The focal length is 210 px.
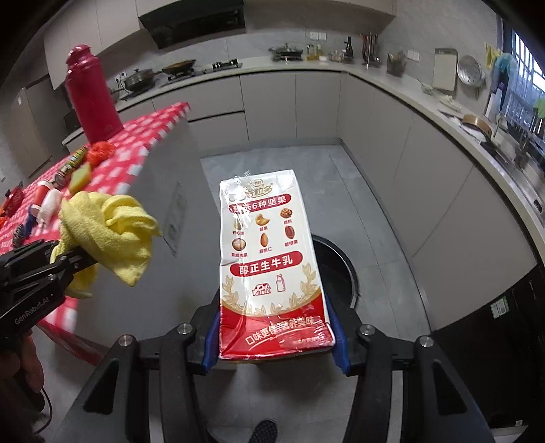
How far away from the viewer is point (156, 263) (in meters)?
0.374

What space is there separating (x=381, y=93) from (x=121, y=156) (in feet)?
4.362

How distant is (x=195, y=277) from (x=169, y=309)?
0.626 ft

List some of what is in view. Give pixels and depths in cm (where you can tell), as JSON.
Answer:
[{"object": "cloth", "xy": [109, 232]}, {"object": "flask", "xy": [91, 95]}, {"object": "table", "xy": [143, 143], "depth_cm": 36.8}, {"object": "carton", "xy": [272, 258], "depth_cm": 10.1}, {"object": "bin", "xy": [340, 272], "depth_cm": 41.0}]

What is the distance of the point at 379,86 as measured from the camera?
90.2 cm

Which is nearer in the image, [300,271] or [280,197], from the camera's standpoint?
[300,271]

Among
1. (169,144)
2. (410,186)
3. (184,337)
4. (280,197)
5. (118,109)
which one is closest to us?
(184,337)

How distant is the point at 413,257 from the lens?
1002mm

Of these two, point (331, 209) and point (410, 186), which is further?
point (331, 209)

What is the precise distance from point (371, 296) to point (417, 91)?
129.2 cm

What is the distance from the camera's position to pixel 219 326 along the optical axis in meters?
0.083

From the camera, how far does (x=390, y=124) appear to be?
955 millimetres

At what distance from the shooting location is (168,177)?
0.450 meters

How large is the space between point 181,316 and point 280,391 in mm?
643

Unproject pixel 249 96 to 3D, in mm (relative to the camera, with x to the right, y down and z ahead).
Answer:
(-200, -1121, 1416)

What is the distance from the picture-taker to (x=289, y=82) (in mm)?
1339

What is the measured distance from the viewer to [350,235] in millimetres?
1233

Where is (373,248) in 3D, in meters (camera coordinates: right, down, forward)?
(0.598, 0.080, 1.166)
